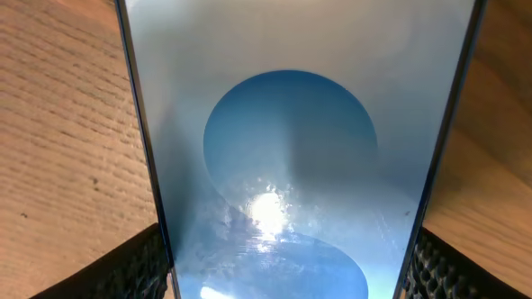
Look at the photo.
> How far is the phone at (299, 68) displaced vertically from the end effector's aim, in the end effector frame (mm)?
57 up
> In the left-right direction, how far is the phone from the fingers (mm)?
3 right
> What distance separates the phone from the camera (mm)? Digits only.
68
